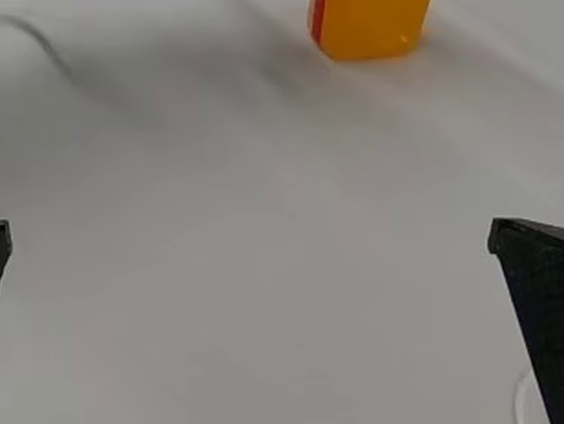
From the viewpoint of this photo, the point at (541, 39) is 17.5 inches away.
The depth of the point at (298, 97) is 14.5 inches.
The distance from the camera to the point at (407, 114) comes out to 14.4 inches.
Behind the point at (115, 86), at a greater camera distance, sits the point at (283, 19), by 2.9 inches.
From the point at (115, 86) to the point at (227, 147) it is 2.9 inches.
